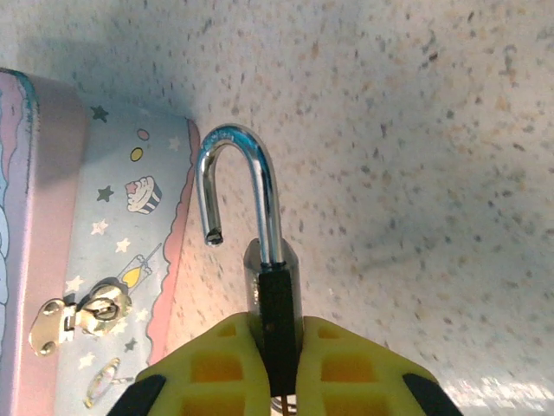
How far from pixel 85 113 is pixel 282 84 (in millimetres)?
75

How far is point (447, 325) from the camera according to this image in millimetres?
116

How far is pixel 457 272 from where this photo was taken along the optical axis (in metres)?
0.114

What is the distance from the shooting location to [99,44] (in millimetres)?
198

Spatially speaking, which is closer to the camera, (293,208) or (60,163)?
(60,163)

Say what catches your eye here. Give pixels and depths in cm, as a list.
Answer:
- small metal latch (82, 321): 12.8 cm
- speckled bench (415, 130): 11.7 cm
- padlock (277, 290): 7.7 cm
- pale blue tin (113, 225): 13.0 cm

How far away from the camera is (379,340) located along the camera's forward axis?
0.128 m

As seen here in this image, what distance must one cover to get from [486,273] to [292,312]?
0.236 feet

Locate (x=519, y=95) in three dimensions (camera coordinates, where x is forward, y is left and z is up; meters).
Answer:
(0.102, -0.074, 0.035)

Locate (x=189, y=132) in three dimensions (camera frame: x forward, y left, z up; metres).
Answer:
(0.159, 0.042, 0.037)

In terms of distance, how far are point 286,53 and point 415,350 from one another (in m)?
0.126

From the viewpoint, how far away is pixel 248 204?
0.154 metres

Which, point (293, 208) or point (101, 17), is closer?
point (293, 208)

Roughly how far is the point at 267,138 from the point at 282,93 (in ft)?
0.064

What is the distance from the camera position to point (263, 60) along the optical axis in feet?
0.475

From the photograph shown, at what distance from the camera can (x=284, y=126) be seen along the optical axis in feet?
0.466

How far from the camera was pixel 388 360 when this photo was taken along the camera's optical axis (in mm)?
70

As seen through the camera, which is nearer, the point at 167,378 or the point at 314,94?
the point at 167,378
